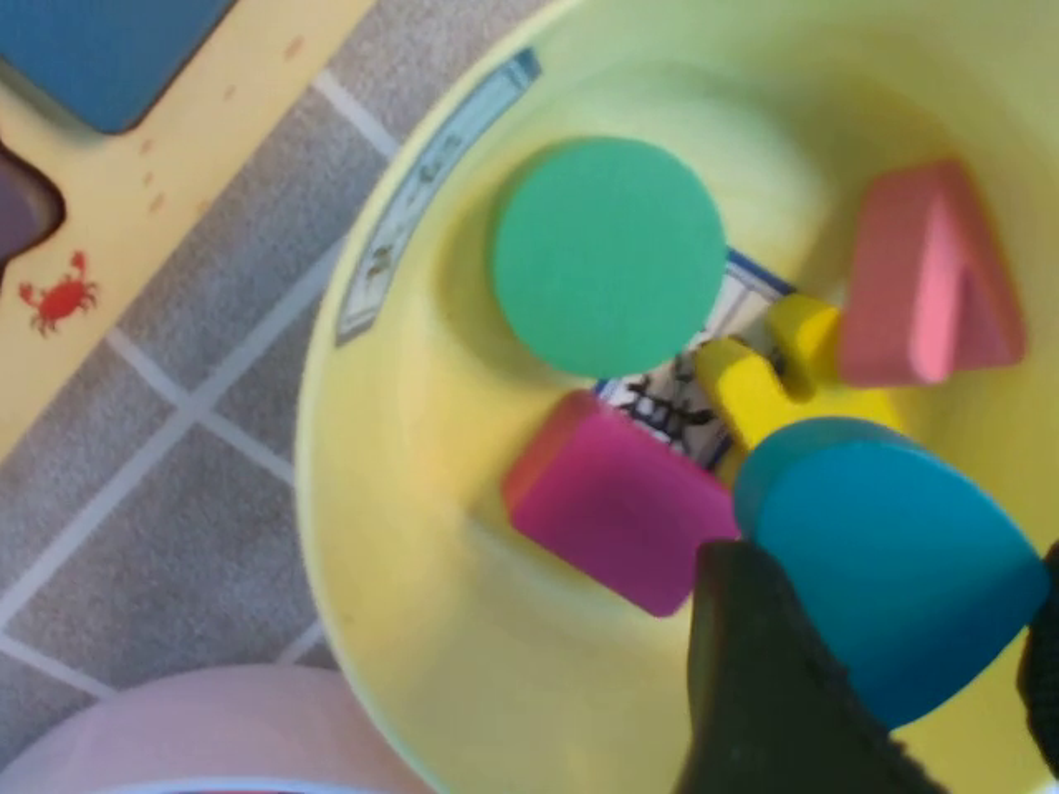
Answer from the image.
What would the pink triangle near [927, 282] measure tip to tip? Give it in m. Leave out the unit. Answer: 0.032
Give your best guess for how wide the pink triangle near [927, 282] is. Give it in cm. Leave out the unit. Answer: 2.2
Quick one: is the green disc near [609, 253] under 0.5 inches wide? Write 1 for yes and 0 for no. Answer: 0
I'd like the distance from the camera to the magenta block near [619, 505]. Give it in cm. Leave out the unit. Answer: 15.1
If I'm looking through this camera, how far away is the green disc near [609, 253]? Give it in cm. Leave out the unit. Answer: 13.9
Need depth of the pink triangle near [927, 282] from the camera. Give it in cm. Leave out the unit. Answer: 14.0
